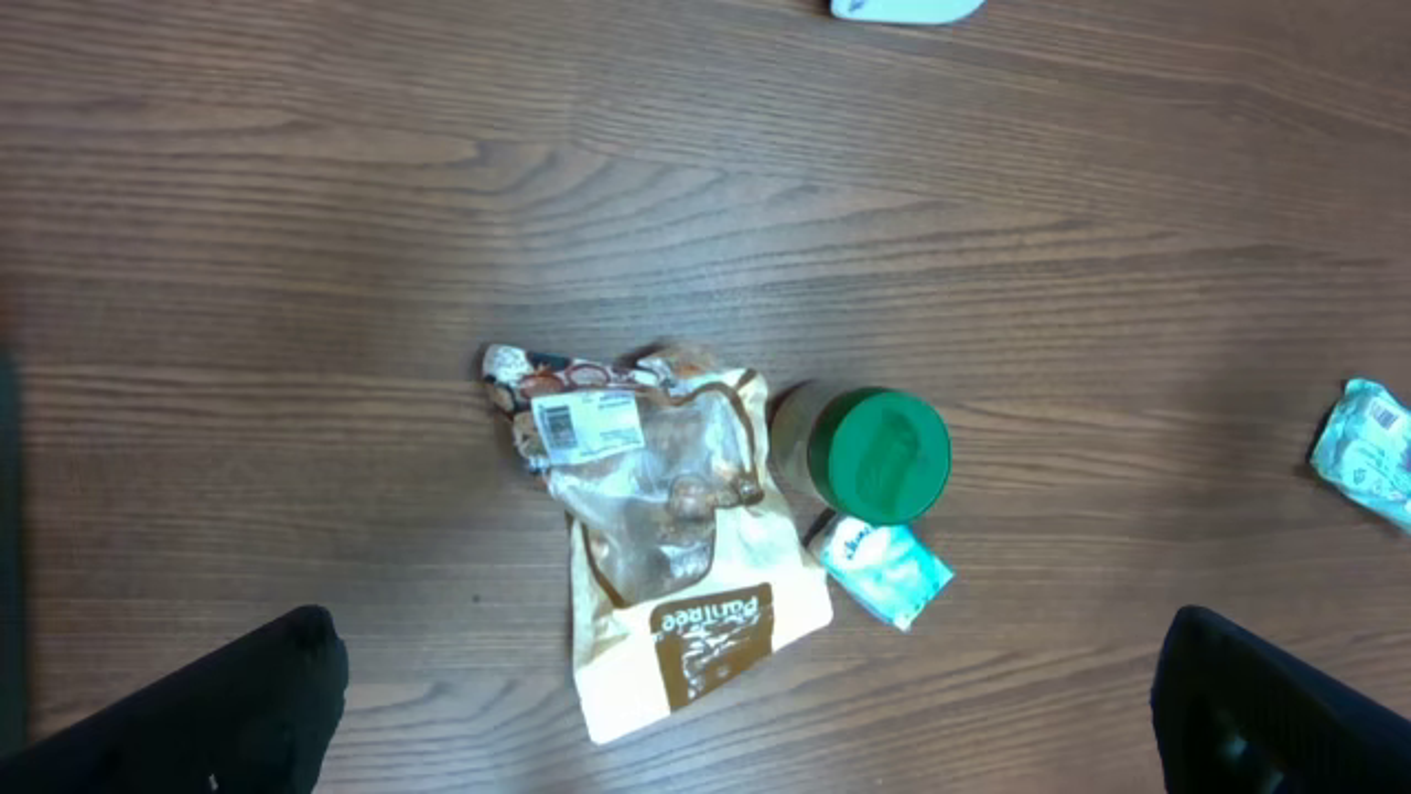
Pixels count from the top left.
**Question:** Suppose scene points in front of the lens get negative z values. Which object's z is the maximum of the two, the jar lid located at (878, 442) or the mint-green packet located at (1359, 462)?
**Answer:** the jar lid

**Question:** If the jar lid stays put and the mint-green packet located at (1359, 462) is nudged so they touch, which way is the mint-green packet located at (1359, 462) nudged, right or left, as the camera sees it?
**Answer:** left

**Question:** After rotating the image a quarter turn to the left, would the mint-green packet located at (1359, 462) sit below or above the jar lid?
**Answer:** above

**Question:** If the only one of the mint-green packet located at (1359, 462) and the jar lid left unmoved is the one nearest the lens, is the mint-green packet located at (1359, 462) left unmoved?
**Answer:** no

